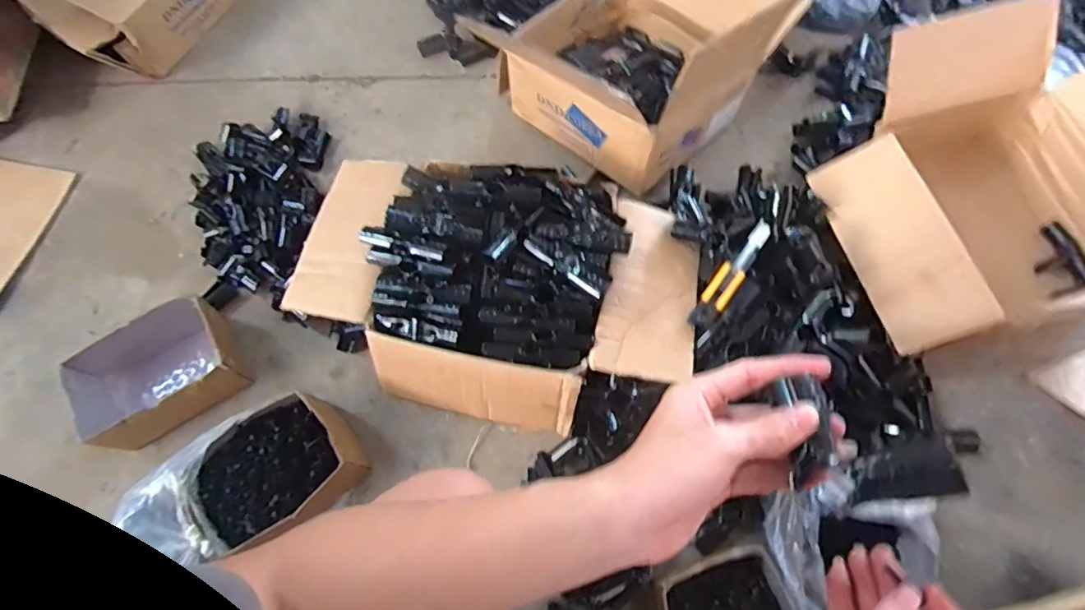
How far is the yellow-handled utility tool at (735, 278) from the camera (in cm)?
76.6
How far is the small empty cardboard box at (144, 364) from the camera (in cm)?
81.3
